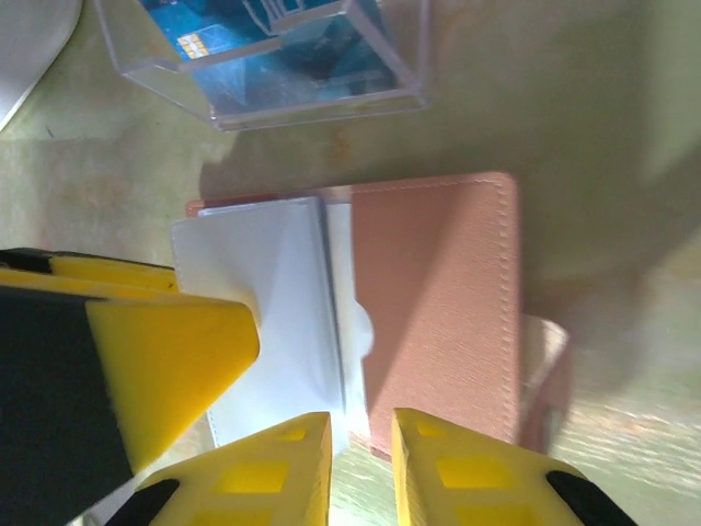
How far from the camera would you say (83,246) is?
0.951 feet

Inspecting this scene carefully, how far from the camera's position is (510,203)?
117mm

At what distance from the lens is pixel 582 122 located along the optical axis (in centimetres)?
11.5

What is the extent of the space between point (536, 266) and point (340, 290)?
0.225ft

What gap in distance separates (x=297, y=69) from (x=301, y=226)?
2.05 inches

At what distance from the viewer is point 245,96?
161 millimetres

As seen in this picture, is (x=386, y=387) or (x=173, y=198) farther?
(x=173, y=198)

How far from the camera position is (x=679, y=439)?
116mm

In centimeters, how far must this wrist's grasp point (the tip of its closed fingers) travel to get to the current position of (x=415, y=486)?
3.2

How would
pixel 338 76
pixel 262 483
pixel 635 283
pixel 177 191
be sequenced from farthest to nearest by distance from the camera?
pixel 177 191, pixel 338 76, pixel 635 283, pixel 262 483

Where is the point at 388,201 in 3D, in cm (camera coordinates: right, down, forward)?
(1.2, -2.1, 14.2)

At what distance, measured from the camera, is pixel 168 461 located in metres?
0.281

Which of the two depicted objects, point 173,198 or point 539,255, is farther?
point 173,198

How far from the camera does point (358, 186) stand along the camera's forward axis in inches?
5.91

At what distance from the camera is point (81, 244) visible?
29.2cm

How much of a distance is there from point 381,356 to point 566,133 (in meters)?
0.091

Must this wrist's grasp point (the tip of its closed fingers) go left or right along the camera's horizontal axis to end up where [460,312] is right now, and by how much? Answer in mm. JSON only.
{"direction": "right", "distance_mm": 31}

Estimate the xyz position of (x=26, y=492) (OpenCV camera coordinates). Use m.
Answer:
(-0.059, 0.041, 0.077)

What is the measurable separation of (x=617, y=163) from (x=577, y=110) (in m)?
0.018

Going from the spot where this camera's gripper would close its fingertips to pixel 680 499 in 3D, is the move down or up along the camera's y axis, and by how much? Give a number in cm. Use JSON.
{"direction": "down", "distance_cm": 3.0}

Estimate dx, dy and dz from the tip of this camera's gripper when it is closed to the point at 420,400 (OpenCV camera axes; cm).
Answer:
(2.1, 1.0, 5.3)

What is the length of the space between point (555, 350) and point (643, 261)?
0.036 m

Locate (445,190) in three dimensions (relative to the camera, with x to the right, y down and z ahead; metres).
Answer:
(0.028, -0.022, 0.129)

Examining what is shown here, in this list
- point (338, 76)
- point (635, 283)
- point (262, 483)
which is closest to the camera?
point (262, 483)

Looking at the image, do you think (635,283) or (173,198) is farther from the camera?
(173,198)

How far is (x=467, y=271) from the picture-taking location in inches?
5.04
